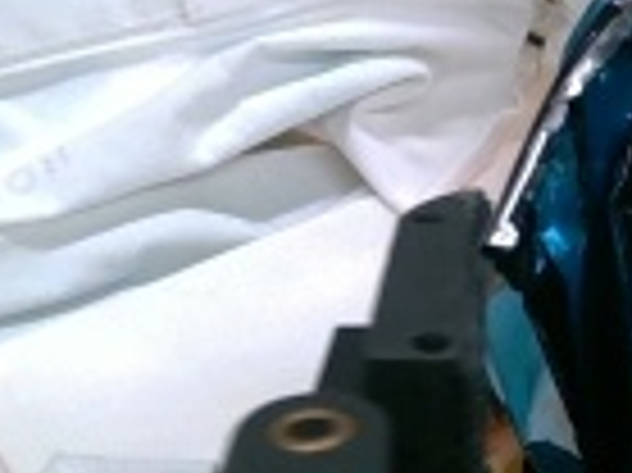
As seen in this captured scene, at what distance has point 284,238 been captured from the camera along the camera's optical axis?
1.122 feet

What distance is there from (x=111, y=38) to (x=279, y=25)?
56 millimetres

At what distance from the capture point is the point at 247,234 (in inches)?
13.57

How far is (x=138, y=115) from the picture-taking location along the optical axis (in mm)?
340

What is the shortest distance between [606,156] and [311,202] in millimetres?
251

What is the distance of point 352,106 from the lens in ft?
1.153

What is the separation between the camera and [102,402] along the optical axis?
0.293 metres

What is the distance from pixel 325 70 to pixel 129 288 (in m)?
0.100

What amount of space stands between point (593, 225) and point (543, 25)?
0.773 ft

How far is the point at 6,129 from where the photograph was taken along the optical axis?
1.097ft

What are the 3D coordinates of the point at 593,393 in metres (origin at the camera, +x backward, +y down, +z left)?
(-0.110, 0.018, -0.032)

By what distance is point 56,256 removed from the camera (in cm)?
32.3

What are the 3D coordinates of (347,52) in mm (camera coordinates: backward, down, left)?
(-349, -65, -12)

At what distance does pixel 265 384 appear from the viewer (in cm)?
30.1

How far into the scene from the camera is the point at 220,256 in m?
0.337

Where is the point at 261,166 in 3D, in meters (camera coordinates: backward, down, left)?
(-0.356, -0.025, 0.018)
